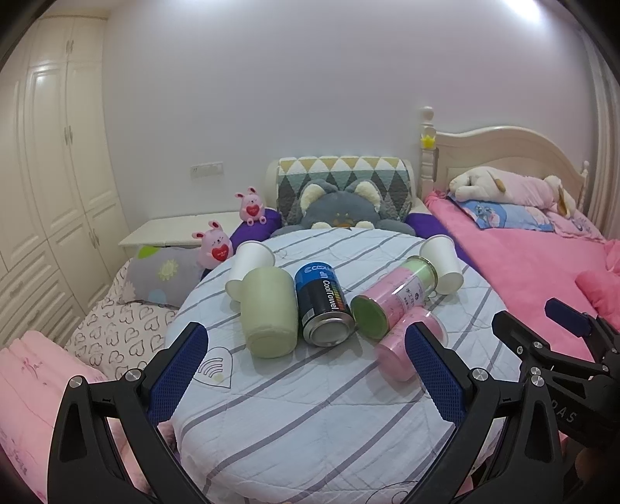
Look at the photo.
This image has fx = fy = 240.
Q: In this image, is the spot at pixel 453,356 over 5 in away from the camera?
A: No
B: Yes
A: A: No
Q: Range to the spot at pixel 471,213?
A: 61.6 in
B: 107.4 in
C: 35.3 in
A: C: 35.3 in
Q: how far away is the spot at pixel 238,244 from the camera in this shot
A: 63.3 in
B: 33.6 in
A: B: 33.6 in
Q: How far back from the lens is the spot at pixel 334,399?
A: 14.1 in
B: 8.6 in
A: B: 8.6 in
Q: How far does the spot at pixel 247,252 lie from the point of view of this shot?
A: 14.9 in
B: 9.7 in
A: A: 14.9 in
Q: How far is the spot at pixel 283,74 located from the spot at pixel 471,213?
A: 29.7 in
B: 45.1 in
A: B: 45.1 in
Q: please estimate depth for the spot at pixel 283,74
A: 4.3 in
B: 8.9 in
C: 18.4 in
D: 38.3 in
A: D: 38.3 in
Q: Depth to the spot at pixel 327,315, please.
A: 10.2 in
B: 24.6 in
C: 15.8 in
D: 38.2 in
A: A: 10.2 in
